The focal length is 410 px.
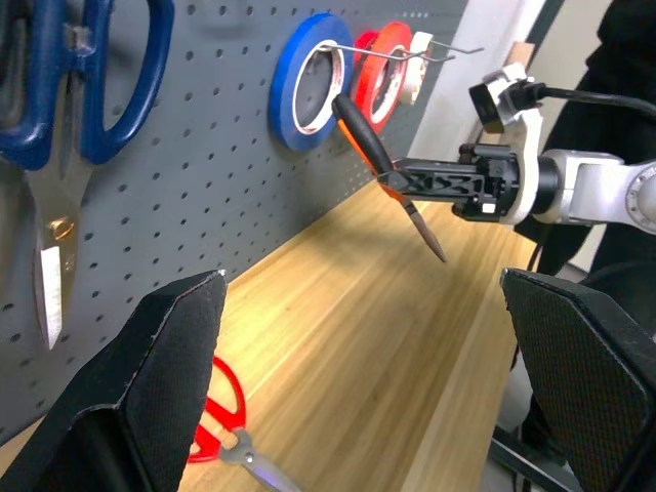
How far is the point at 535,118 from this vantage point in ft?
0.998

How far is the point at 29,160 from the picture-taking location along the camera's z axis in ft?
0.431

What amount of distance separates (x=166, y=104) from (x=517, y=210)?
0.266 metres

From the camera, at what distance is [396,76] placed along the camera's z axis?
1.467 ft

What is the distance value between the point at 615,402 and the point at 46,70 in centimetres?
17.0

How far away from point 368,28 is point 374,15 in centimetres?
1.4

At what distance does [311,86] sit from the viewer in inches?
13.94

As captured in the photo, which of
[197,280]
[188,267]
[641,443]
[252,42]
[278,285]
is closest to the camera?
[641,443]

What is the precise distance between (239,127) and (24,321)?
0.621 feet

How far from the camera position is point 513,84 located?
0.299 m

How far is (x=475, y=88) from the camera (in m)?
0.312

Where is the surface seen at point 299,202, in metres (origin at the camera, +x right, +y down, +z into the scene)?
(-0.031, -0.055, 0.465)

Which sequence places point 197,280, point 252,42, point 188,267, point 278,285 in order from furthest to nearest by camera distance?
point 278,285
point 188,267
point 252,42
point 197,280

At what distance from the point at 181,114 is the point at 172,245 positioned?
0.106 m

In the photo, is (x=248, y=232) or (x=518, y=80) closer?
(x=518, y=80)

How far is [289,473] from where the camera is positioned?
0.959 ft

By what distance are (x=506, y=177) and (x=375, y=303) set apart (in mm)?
195

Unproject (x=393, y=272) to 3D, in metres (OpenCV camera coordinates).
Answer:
(0.081, 0.027, 0.492)

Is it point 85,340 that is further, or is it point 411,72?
point 411,72

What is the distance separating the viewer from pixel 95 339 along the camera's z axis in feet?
0.967

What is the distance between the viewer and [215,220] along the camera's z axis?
1.120 ft

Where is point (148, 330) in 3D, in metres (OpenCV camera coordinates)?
(-0.030, 0.014, 0.068)

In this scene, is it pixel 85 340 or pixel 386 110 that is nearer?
pixel 85 340
